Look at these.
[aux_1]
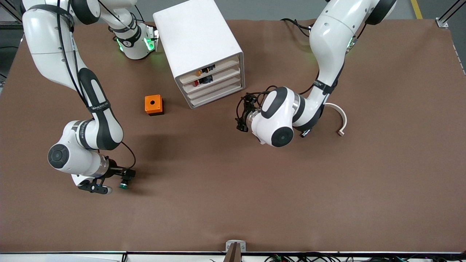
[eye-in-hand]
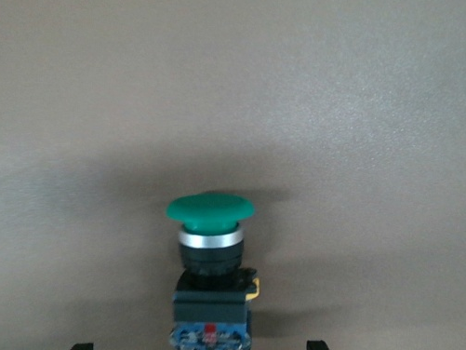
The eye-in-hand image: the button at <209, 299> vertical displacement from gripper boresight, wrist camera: 2.5 cm up
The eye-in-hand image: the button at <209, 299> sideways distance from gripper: 0.4 cm right
